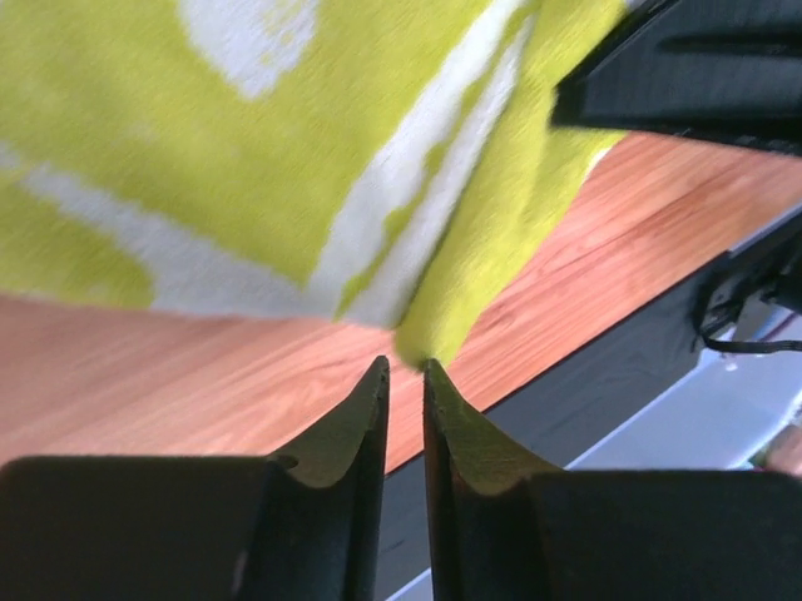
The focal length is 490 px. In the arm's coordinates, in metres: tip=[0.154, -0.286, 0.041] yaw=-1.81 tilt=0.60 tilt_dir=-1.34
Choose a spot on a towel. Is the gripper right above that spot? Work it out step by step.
Towel: pixel (355, 162)
Going straight down, the gripper lands at: (360, 318)
Error right in the picture ≈ -0.002 m
Error up in the picture ≈ 0.058 m
Picture right, in the arm's axes = (cos(yaw), sin(yaw)) = (cos(-1.81), sin(-1.81)) = (-0.237, -0.972)
Picture up, in the arm's axes = (-sin(yaw), cos(yaw)) = (0.972, -0.237)
Move = error right × picture right + error up × picture up = -0.002 × (-0.237, -0.972) + 0.058 × (0.972, -0.237) = (0.057, -0.012) m
Target = tip + move = (0.154, -0.286) + (0.057, -0.012) = (0.211, -0.298) m
Length of the move = √(0.057² + (-0.012)²) = 0.058 m
Lined up (within 0.02 m)? 0.058 ≥ 0.02, so no
